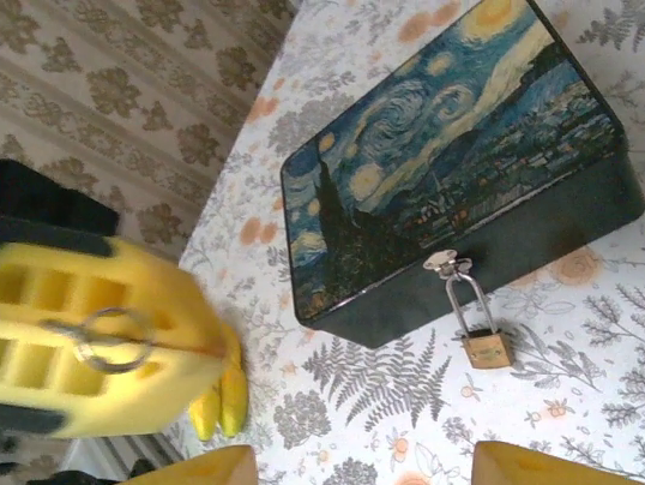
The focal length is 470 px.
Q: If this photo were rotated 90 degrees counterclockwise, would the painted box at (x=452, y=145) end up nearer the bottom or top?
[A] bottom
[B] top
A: B
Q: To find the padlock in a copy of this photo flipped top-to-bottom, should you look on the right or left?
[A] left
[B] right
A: B
